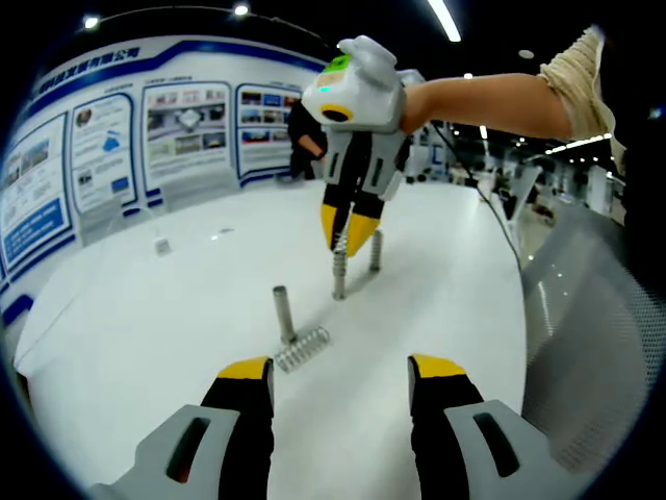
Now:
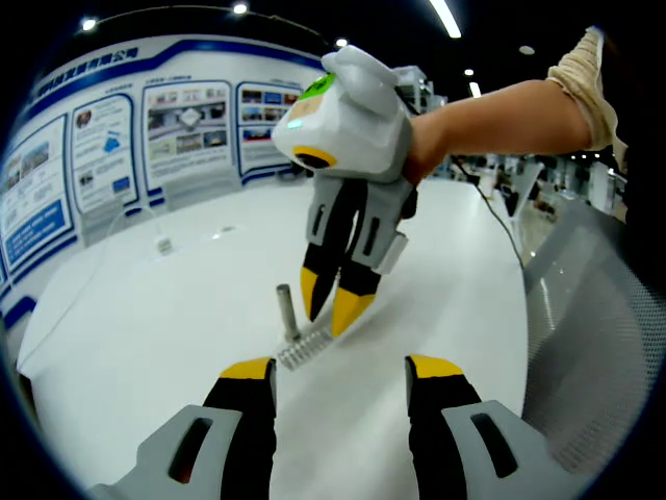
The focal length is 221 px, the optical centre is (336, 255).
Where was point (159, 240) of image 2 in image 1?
[158, 240]
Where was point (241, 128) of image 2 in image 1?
[240, 130]
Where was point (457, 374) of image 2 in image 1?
[460, 374]
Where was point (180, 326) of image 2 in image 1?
[177, 326]
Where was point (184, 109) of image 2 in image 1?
[184, 110]
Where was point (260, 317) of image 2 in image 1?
[257, 318]
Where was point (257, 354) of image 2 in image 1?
[254, 354]
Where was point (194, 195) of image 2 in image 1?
[192, 196]
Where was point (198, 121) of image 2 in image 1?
[197, 122]
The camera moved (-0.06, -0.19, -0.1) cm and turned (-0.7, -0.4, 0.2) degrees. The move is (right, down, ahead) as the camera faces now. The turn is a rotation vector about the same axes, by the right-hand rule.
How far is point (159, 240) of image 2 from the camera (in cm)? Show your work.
In image 1: (158, 240)
Lens distortion: too large to triangulate
Depth ≈ 34.4 cm
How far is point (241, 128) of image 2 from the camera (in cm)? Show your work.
In image 1: (240, 130)
Lens distortion: too large to triangulate
Depth ≈ 188.4 cm
